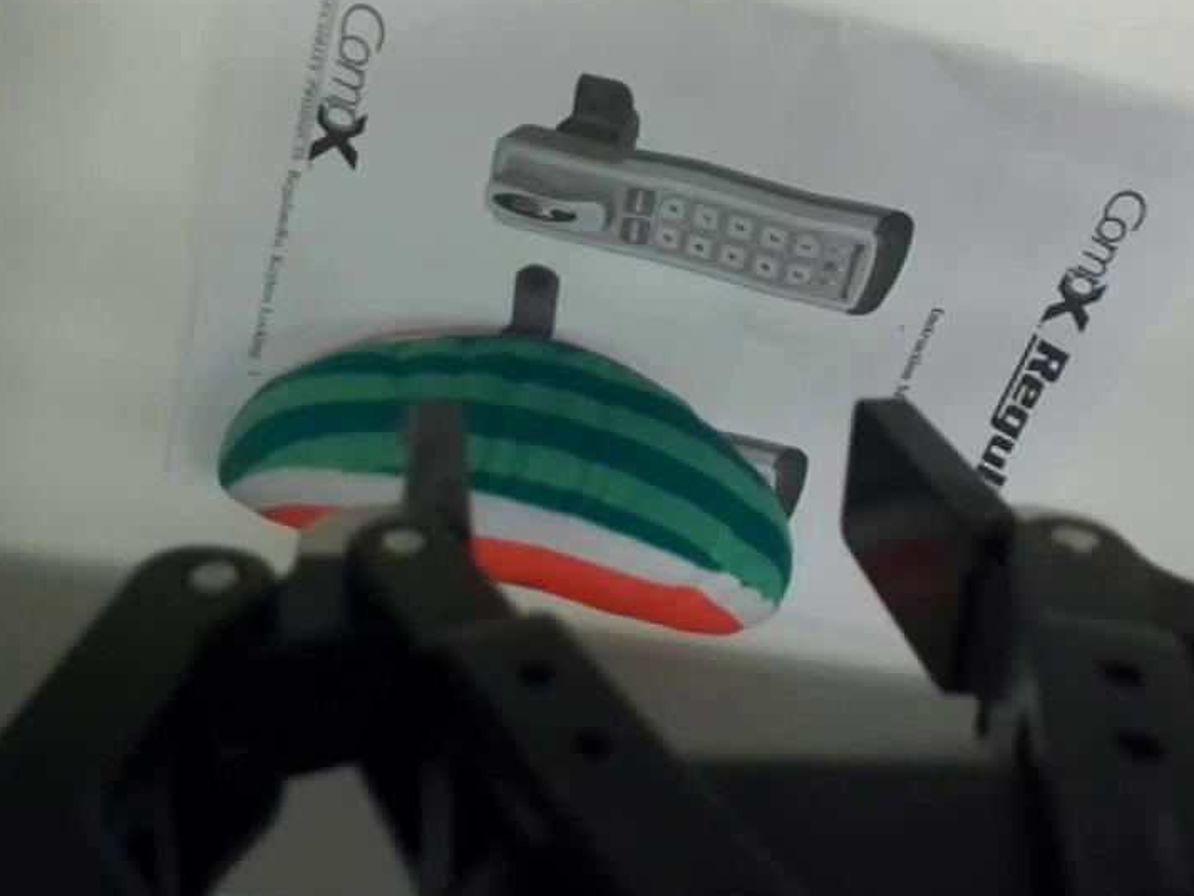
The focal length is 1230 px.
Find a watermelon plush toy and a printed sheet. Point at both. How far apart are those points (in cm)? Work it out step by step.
Watermelon plush toy: pixel (597, 448), depth ≈ 25.5 cm
Printed sheet: pixel (742, 79), depth ≈ 26.9 cm
Offset in the image plane ≈ 8.6 cm
Depth offset = 26.9 − 25.5 = 1.4 cm
Straight-line distance = √(offset in the image plane² + depth offset²) = √(8.6² + 1.4²) = 8.7 cm
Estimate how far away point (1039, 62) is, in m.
0.265
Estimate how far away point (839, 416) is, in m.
0.297
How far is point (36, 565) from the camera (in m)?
0.331
